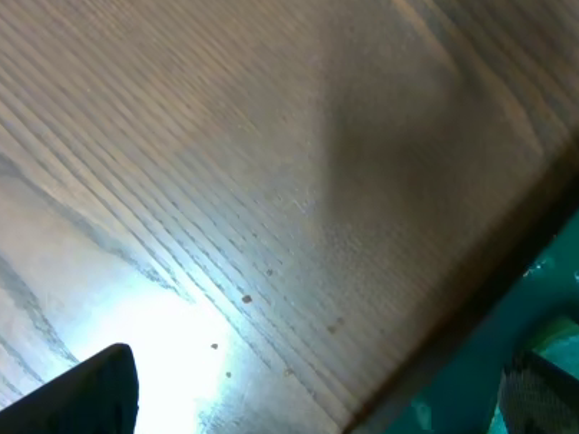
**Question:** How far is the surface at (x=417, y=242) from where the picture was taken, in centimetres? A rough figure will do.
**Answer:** 24

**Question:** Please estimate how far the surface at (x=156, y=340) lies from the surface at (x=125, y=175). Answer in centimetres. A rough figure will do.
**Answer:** 9

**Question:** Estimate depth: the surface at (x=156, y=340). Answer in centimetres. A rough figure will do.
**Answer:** 25

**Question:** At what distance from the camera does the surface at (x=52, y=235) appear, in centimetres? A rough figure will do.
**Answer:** 25

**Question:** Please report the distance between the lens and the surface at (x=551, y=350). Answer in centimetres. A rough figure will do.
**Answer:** 22

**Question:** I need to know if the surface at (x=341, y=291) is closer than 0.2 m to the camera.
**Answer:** no

